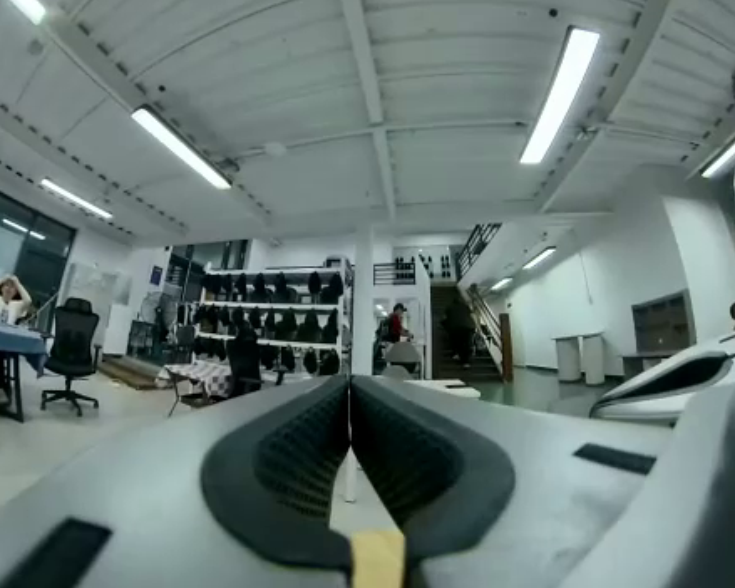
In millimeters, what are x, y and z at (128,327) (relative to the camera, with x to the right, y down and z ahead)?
(-4805, 874, 3946)

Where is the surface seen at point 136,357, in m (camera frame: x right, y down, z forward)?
(-4.627, 1.486, 4.014)

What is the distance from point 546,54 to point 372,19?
4.238ft

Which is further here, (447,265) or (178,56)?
(447,265)

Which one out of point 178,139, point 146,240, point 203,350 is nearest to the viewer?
point 178,139

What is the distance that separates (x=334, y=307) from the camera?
2729mm

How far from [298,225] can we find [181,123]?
2.083 meters

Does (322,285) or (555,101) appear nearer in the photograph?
(555,101)

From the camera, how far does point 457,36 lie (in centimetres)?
111.2

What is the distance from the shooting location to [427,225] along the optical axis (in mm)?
3380

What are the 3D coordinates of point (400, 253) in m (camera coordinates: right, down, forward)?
(0.915, -1.075, 6.765)

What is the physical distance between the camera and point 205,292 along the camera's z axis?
10.062 feet

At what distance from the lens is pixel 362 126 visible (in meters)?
1.952

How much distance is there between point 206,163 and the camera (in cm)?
184.2

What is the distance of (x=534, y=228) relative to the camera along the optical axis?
3.837 m

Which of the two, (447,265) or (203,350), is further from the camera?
(447,265)

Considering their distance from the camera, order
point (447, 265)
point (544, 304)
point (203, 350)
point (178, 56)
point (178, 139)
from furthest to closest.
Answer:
point (447, 265) > point (544, 304) > point (203, 350) > point (178, 139) > point (178, 56)

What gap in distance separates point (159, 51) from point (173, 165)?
1547 millimetres

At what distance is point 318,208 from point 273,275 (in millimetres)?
1240

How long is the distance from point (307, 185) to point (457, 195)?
1.960 metres

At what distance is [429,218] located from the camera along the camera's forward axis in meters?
3.317

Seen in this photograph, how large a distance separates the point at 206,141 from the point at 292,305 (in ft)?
6.642

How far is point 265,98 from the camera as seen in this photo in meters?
1.585
